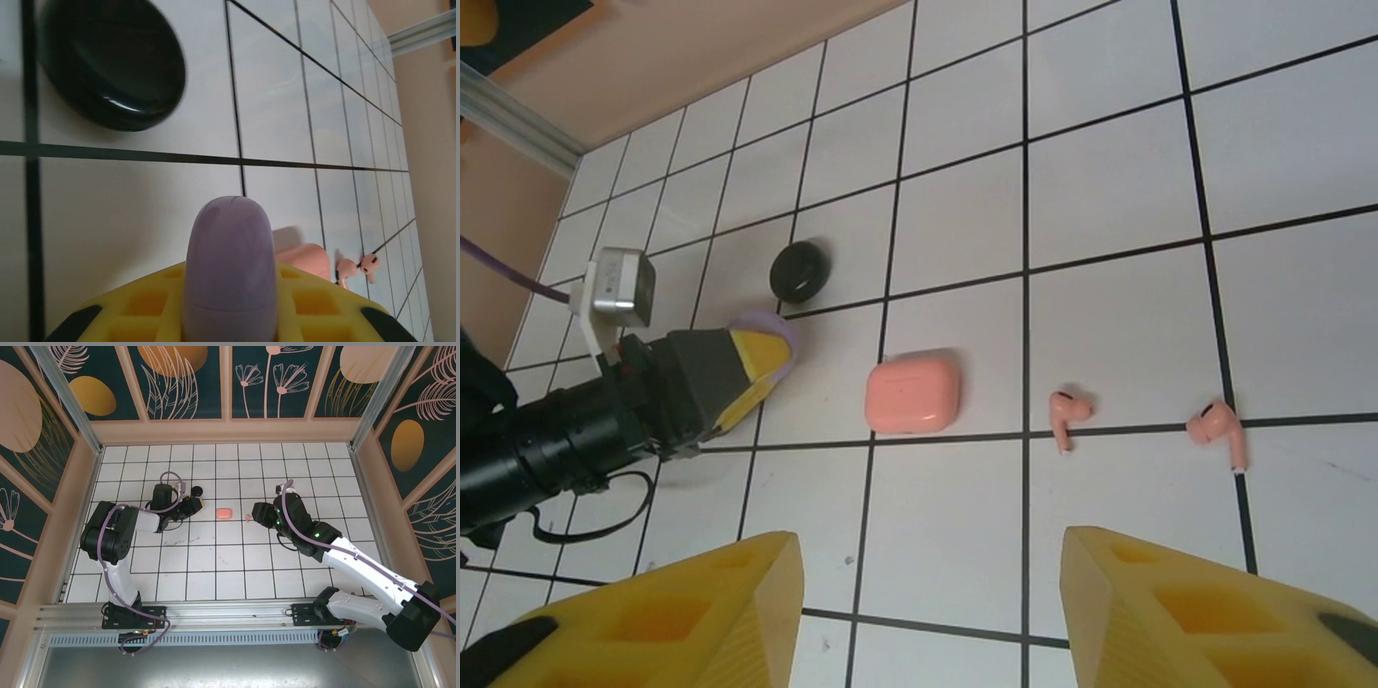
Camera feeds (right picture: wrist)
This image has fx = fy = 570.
<question>how far ahead of the gripper tips is the pink case near (914, 392) along its axis
Use cm. Format: JSON</question>
<answer>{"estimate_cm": 21.5}</answer>
<question>Give the horizontal offset in the image from the fingertips to the pink case near (914, 392). Use cm. Format: JSON Count right as positive.</question>
<answer>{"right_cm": -0.6}</answer>
